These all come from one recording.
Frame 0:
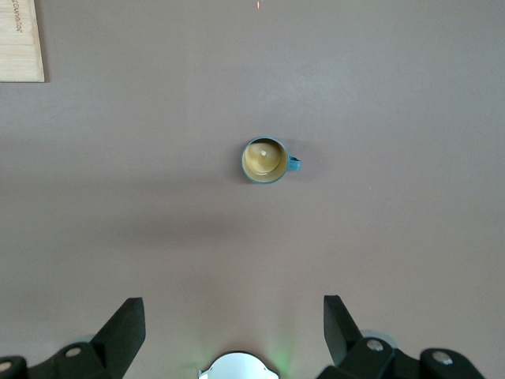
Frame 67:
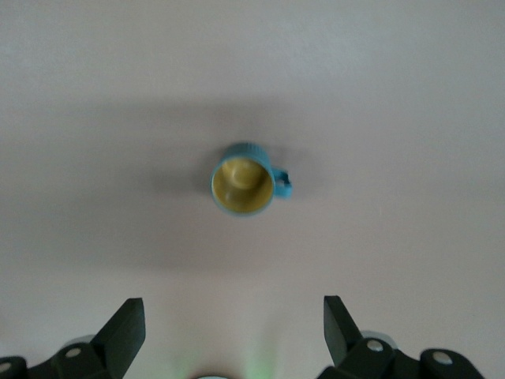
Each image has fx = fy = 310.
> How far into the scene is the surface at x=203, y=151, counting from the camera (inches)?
~18.5 inches.
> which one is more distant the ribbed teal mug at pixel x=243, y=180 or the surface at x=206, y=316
The surface at x=206, y=316.
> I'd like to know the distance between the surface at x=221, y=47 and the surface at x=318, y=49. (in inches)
~5.2 inches.
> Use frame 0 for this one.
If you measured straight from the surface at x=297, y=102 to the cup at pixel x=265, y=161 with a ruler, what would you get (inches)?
~5.2 inches.
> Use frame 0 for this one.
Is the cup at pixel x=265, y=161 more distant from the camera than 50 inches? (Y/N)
N.
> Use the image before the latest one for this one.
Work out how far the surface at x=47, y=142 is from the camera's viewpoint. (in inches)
~24.5 inches.
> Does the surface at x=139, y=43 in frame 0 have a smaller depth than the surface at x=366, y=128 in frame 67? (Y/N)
N.
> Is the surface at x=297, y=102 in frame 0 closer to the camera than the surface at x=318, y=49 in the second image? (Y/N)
N.
